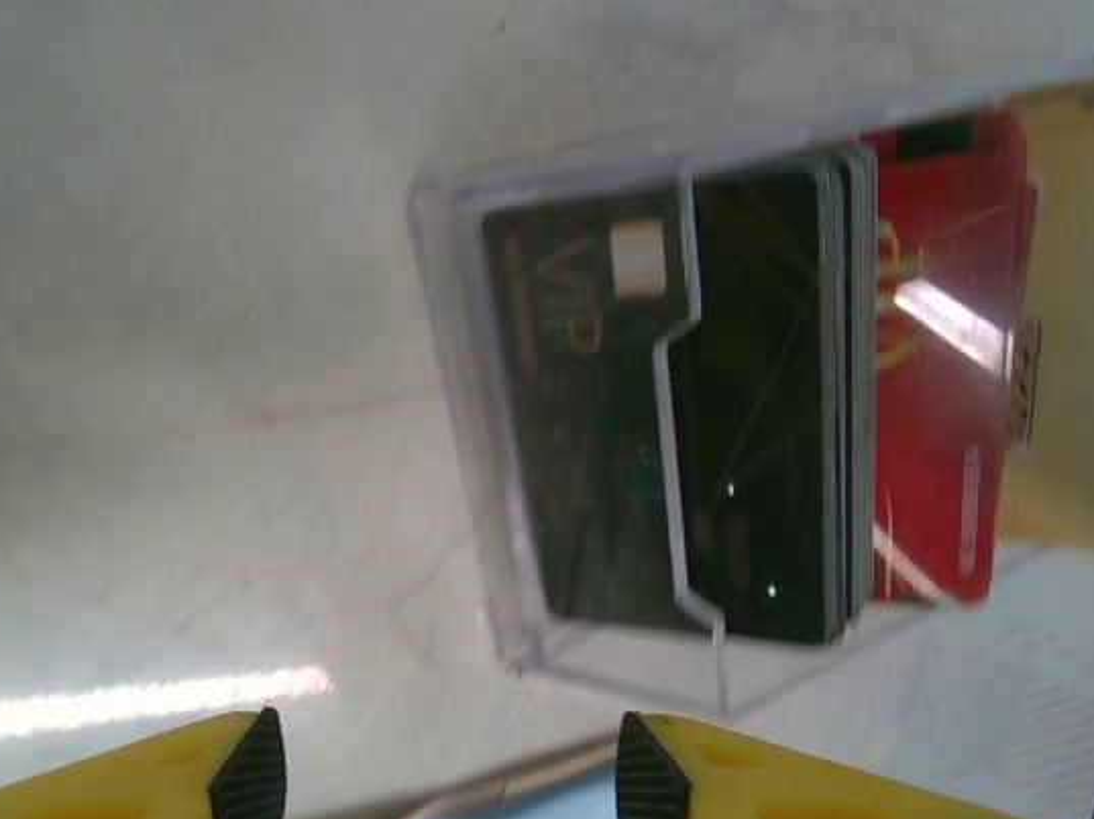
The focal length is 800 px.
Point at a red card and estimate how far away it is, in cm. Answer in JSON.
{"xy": [936, 369], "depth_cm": 14.3}
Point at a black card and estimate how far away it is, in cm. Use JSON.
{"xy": [589, 430], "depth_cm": 14.2}
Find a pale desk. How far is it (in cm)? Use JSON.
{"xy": [113, 369], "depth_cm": 11.9}
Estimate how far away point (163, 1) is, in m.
0.11
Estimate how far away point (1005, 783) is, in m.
0.39
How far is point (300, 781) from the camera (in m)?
0.15
